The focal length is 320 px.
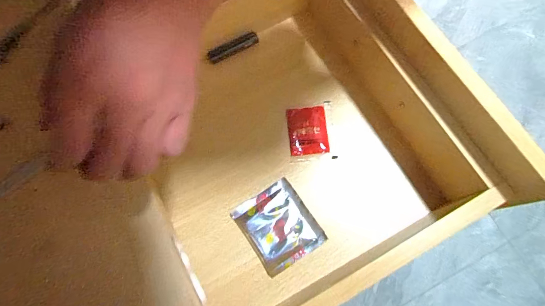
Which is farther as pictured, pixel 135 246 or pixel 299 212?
pixel 299 212

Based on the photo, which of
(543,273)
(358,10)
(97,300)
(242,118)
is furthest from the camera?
(543,273)

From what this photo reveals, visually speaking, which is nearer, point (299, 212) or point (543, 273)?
point (299, 212)

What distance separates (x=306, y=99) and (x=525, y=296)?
942 mm

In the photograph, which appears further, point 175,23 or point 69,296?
point 69,296

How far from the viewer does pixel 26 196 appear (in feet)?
0.85

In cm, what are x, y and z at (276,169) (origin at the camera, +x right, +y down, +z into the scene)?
(0.5, 2.0, 40.4)

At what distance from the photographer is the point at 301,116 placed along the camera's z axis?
418 mm

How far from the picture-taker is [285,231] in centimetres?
37.9

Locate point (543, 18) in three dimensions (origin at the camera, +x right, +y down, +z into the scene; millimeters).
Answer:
(936, -467, 1116)

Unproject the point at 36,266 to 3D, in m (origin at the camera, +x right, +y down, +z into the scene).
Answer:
(-0.182, 0.088, 0.250)

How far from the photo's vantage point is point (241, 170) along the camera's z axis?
406mm

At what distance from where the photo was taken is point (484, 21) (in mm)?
1119

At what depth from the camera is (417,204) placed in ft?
1.27

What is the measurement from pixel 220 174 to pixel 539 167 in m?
0.32

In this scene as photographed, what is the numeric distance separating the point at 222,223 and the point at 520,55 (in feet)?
4.04

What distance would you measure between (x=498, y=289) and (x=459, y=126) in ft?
2.74

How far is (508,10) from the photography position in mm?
1115

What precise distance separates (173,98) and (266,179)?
223mm

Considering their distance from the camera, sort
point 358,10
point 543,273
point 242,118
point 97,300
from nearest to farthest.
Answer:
point 97,300 < point 358,10 < point 242,118 < point 543,273

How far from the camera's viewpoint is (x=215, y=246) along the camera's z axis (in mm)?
382

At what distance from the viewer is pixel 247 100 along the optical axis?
0.43 metres

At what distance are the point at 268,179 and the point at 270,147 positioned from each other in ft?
0.14
